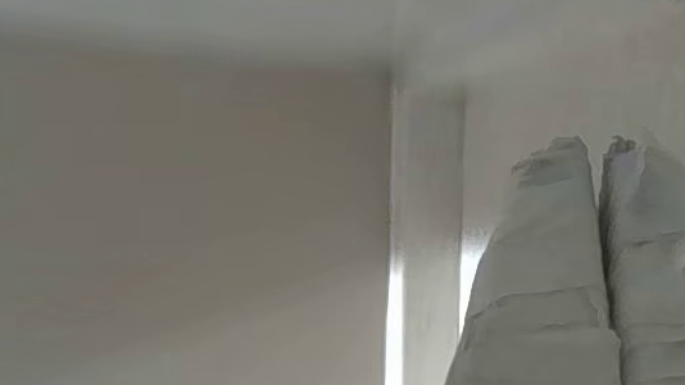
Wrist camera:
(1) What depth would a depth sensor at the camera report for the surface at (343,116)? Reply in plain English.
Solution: The distance from the camera to the surface at (343,116) comes out to 53.9 cm.
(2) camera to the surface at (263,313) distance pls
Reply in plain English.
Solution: The surface at (263,313) is at a depth of 52.7 cm.
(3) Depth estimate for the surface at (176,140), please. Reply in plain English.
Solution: Seen from the camera, the surface at (176,140) lies at a depth of 51.5 cm.
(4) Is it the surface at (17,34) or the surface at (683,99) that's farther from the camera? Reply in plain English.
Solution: For the surface at (17,34) versus the surface at (683,99), the deeper object is the surface at (17,34).
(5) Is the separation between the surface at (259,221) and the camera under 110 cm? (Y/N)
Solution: Y
